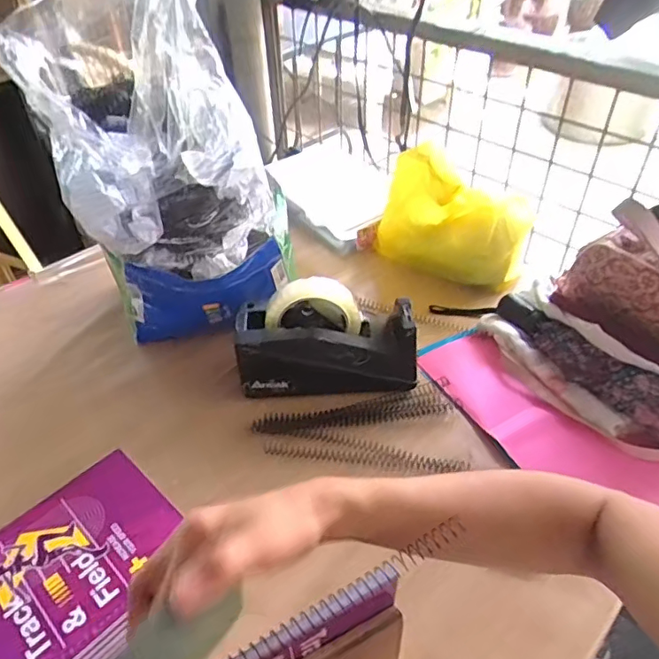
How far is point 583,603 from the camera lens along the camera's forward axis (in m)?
0.48

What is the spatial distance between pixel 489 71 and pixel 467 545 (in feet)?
2.07

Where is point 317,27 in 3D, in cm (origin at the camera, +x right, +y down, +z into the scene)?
(-2.1, -51.9, 92.9)

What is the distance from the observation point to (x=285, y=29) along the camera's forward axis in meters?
1.02

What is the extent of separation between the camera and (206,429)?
61.4cm

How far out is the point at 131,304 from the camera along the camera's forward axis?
2.276 ft

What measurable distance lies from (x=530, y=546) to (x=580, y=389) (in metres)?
0.31

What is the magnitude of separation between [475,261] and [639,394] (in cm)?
28.2

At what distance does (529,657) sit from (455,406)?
262mm

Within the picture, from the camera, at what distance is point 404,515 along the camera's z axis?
0.36 m

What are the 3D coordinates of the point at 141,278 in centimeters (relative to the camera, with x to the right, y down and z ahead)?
(-22.5, -6.1, 64.8)

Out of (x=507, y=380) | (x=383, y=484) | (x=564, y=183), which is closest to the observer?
(x=383, y=484)

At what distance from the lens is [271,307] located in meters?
0.62

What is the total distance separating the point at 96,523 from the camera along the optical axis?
0.51 metres

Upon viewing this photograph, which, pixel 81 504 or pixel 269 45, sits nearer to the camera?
pixel 81 504

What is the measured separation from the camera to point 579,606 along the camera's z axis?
1.569 feet

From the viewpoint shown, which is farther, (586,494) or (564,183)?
(564,183)

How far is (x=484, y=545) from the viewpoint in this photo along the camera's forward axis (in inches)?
14.98

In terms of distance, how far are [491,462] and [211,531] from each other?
0.37 m

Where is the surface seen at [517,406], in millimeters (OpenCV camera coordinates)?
(225, 92, 647)

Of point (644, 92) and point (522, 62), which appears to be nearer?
point (644, 92)

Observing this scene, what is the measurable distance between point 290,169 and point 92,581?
0.89 m

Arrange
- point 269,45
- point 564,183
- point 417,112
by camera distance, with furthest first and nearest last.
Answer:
point 269,45, point 417,112, point 564,183
